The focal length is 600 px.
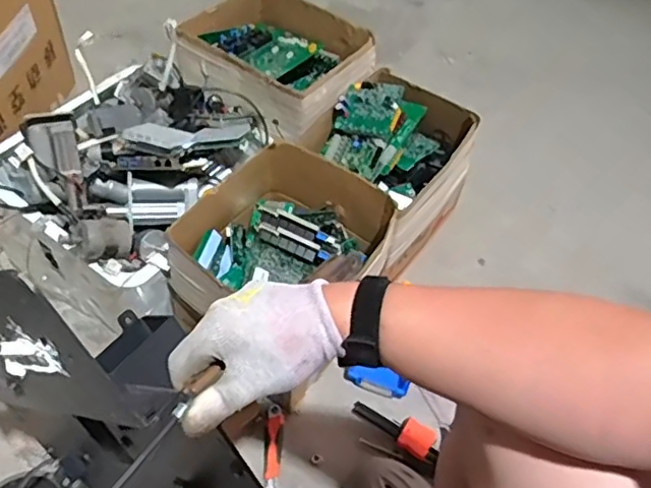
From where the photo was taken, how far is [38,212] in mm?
933

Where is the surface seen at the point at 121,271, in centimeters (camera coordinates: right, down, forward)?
(-30.2, 4.1, 88.6)

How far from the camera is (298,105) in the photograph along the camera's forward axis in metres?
1.014

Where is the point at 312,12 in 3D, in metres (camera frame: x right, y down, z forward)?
(-0.024, -0.444, 1.146)

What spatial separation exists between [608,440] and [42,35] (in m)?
1.160

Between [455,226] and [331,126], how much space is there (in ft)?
1.159

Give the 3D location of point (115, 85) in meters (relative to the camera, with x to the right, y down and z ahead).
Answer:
(-0.405, -0.305, 1.153)

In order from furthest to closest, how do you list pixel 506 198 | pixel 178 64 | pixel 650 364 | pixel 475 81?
1. pixel 475 81
2. pixel 506 198
3. pixel 178 64
4. pixel 650 364

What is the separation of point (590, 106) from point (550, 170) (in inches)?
7.43

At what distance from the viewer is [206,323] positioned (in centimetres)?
42.8

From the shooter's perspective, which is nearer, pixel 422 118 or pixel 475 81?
pixel 422 118

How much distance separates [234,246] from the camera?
1002mm

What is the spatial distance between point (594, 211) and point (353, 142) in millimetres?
829

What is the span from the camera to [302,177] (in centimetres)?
98.7

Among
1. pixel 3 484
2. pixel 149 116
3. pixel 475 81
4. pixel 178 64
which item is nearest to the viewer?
pixel 3 484

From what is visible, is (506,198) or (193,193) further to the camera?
(506,198)

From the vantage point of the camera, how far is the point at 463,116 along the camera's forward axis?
1083mm

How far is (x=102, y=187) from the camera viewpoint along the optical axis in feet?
3.041

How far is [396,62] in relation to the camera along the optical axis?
1569mm

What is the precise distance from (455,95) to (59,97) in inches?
38.75

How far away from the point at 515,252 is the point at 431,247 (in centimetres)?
16.8

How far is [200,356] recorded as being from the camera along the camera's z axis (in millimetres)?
432
